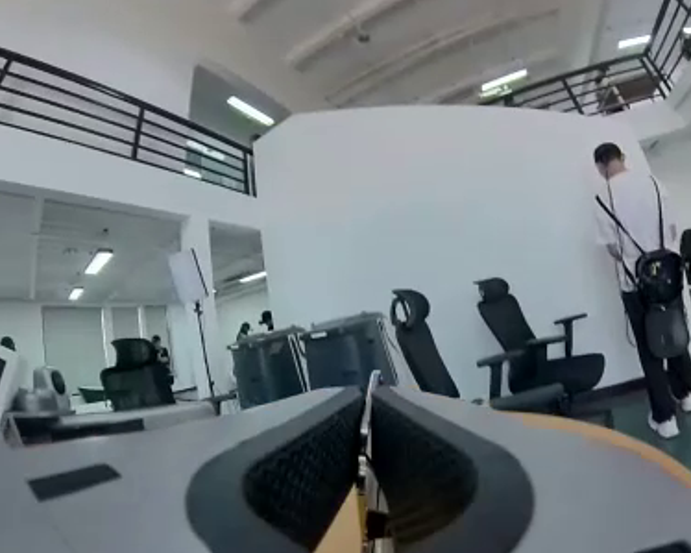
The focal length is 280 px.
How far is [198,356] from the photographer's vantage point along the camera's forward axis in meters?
2.489

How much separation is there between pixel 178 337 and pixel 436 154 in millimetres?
6718

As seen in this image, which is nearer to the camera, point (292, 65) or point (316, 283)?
point (316, 283)

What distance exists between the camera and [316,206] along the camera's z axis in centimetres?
301.6

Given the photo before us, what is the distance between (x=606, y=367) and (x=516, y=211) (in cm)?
143.8

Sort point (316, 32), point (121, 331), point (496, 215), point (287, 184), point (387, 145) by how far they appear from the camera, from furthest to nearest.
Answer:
point (121, 331) > point (316, 32) > point (287, 184) > point (387, 145) > point (496, 215)

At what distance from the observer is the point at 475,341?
2144mm

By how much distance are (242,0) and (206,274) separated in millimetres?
4812

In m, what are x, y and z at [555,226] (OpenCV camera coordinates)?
(1.664, -0.367, 1.855)

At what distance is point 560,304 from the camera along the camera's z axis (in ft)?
5.979

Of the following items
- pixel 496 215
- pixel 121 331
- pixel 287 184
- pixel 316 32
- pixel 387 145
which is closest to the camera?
pixel 496 215

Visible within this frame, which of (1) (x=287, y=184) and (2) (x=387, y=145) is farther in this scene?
(1) (x=287, y=184)

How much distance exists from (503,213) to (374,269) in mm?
1262

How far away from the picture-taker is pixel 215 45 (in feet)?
11.155

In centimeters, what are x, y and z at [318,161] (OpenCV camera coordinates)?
(-32.2, -130.6, 304.1)

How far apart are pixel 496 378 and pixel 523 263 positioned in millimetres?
1115

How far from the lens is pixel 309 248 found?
303.6 centimetres

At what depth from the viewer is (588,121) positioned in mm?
1678

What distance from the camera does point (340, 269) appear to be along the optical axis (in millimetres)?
2821

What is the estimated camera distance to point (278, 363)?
2.353m

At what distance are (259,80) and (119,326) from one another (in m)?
5.840

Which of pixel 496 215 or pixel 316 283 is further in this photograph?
pixel 316 283

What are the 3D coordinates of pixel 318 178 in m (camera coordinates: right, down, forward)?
(-0.313, -1.096, 3.028)
